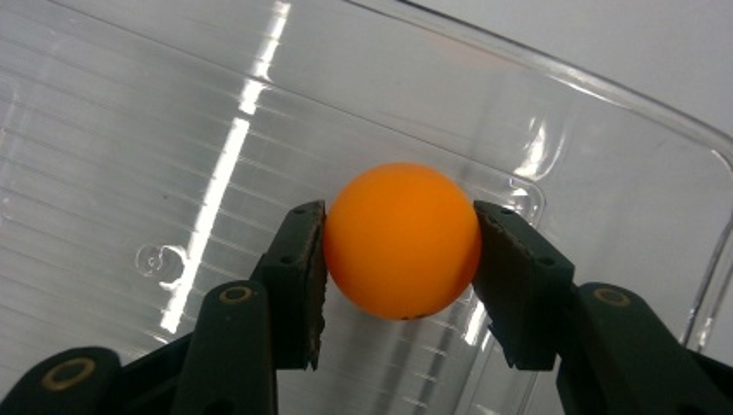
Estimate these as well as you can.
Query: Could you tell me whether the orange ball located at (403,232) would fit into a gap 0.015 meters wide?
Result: no
